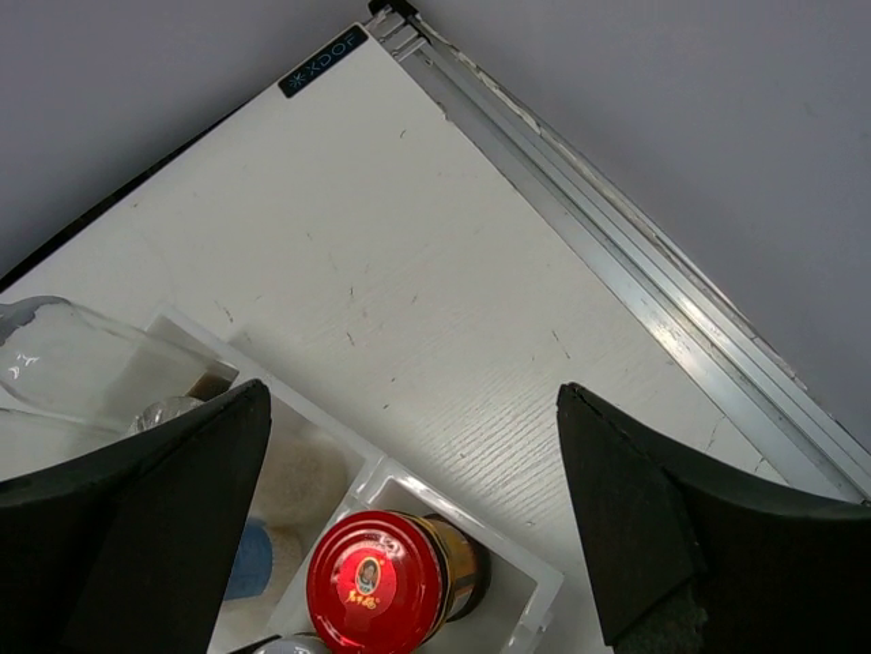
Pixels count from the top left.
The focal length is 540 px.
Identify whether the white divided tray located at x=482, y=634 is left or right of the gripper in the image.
Right.
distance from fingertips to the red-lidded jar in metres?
Approx. 0.129 m.
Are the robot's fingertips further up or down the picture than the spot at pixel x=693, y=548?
Up.
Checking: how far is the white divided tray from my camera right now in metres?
Approx. 0.343 m.
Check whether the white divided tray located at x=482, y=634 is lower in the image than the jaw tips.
Yes.
